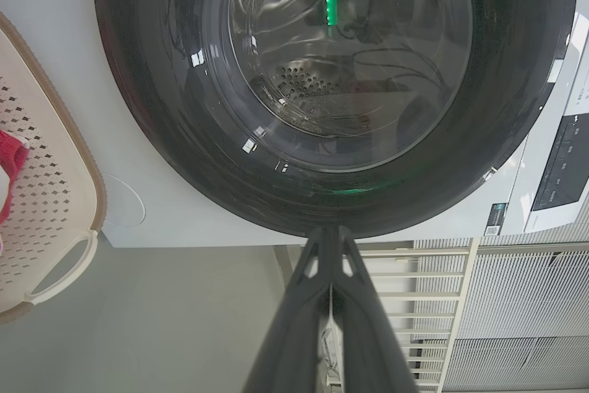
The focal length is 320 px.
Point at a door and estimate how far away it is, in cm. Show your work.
Position in the image: (497, 125)
Endpoints: (122, 97), (547, 97)
Size in the image = 547 - 122 = 425 px
Physical size ~ 43.7 cm
Depth = focal length * physical size / size in the image = 320 * 43.7 / 425 = 32.9 cm
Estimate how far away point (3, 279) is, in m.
0.304
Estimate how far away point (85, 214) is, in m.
0.376
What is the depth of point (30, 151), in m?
0.355
